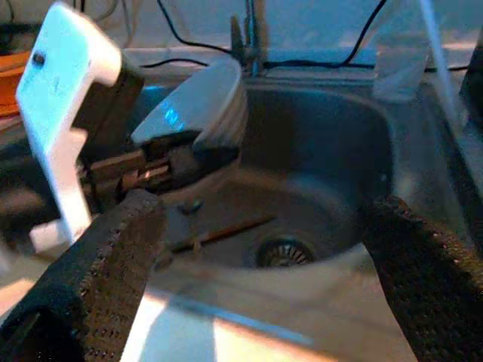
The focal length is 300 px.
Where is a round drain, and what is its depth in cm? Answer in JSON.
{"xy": [285, 252], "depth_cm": 43.0}
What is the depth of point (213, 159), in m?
0.183
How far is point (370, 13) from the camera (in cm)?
43.0
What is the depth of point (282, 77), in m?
0.476
